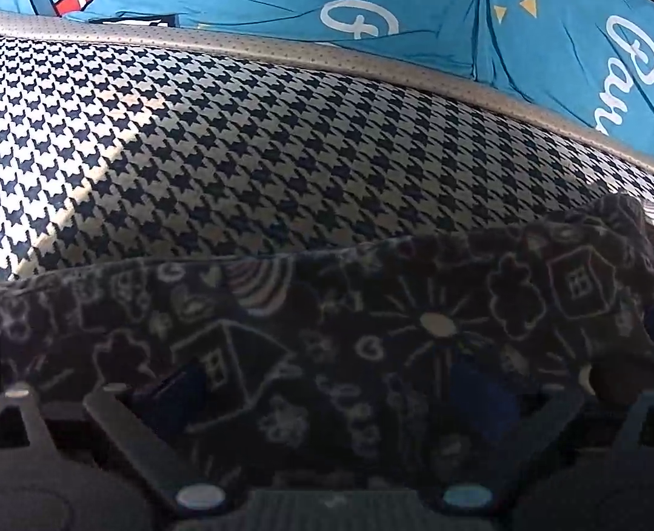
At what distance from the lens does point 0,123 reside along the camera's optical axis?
0.957ft

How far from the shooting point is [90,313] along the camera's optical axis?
16.8 cm

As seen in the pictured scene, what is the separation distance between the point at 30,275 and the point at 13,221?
5.1cm

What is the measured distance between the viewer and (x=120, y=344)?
0.164 metres

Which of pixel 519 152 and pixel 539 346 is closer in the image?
pixel 539 346

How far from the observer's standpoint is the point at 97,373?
0.155 m

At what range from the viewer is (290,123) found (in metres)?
0.332

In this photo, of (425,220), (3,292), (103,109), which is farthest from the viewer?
(103,109)

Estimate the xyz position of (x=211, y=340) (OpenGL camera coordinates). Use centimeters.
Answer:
(-4.4, -2.9, -16.8)

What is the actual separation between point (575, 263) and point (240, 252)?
0.600ft

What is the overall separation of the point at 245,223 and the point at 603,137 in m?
0.383

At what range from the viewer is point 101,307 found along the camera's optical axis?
0.171 meters

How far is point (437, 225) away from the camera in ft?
0.939

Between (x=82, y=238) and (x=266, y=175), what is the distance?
12.7cm

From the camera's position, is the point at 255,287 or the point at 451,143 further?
the point at 451,143

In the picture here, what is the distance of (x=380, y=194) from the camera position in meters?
0.297

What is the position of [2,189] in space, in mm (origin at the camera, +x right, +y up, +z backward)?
(-228, 52, -254)

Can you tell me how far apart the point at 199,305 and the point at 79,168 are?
17.9 centimetres

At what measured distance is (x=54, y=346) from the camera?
156mm

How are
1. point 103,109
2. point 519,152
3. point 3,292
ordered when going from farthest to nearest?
point 519,152 > point 103,109 > point 3,292

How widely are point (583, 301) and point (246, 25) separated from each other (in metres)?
0.396

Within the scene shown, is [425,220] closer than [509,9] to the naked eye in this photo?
Yes

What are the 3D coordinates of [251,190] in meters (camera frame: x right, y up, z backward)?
(-0.049, 0.048, -0.285)
